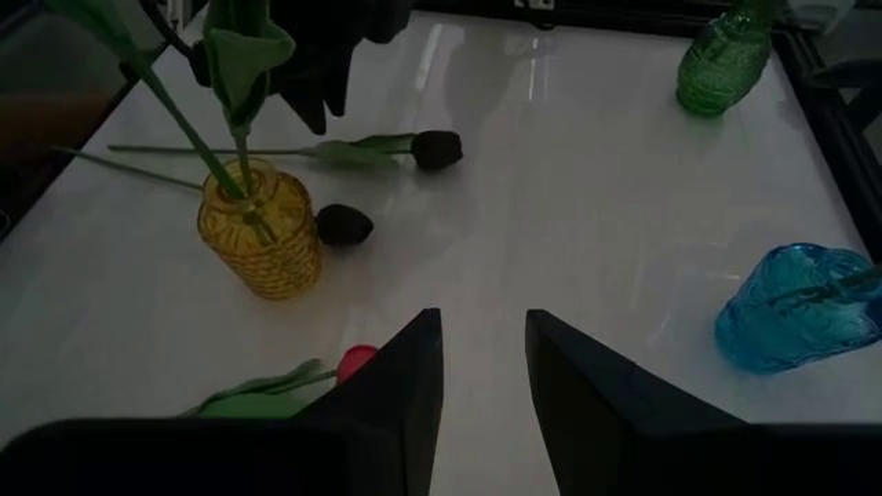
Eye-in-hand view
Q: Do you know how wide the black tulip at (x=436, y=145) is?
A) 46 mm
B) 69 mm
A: A
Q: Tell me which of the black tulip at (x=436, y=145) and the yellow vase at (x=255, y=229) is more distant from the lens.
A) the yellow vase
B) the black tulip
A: B
